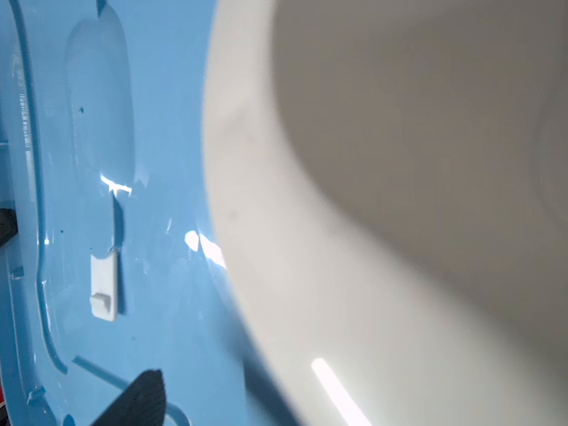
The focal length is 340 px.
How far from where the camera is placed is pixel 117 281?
0.137 meters

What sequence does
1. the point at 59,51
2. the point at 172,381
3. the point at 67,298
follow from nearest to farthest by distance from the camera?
the point at 172,381 → the point at 59,51 → the point at 67,298

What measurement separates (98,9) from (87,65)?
0.071 feet

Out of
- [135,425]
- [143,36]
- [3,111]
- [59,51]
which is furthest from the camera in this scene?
[3,111]

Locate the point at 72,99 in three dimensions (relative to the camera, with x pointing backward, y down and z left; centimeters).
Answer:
(-14.6, -4.6, 9.1)

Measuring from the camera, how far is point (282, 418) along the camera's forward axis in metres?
0.098

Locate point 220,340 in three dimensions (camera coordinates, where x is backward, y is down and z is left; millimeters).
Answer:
(-112, 38, 20)

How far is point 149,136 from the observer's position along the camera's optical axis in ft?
0.354

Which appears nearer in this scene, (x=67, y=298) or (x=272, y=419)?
(x=272, y=419)

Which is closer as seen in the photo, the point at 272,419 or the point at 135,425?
the point at 135,425

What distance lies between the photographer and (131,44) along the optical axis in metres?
0.105

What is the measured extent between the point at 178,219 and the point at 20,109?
0.513ft

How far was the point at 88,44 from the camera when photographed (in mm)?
125

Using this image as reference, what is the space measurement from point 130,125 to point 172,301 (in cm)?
5.7

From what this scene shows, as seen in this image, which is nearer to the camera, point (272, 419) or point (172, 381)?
point (272, 419)

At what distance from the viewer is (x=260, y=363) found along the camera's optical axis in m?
0.101

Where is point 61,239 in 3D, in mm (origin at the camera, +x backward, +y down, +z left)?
(-175, 12, 113)

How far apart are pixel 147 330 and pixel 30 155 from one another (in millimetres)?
135

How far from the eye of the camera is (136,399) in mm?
78

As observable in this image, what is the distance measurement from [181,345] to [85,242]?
6.9 centimetres

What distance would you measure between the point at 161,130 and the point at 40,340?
6.78 inches

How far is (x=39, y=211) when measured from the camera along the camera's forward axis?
195 mm

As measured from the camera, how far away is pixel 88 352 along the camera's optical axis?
0.162 meters
